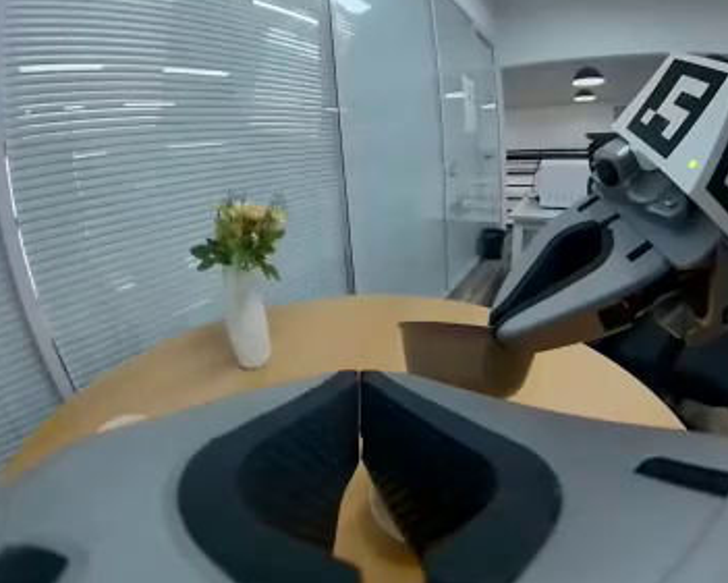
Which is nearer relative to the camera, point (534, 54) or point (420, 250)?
point (420, 250)

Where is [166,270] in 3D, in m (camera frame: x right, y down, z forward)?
(-0.515, -0.036, 0.738)

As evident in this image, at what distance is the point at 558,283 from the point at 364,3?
5.144 ft

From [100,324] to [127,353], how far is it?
106 mm

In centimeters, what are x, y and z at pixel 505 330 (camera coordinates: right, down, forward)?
(8.3, 2.5, 18.1)

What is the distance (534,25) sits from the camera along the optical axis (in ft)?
8.077

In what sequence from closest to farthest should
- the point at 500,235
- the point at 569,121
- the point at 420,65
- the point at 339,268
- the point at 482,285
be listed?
1. the point at 339,268
2. the point at 420,65
3. the point at 482,285
4. the point at 500,235
5. the point at 569,121

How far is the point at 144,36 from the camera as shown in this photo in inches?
19.45

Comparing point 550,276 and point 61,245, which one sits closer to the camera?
point 550,276

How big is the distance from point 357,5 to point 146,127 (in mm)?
1106

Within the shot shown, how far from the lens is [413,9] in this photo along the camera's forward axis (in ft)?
4.466

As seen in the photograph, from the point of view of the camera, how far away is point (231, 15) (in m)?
0.641

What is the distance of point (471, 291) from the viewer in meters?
2.427

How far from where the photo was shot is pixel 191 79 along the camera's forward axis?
633mm

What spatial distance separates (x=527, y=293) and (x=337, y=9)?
4.490 feet

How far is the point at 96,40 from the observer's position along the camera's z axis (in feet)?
1.365

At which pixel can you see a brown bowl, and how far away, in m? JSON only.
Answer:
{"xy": [451, 355], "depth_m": 0.200}

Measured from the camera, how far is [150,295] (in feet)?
2.354
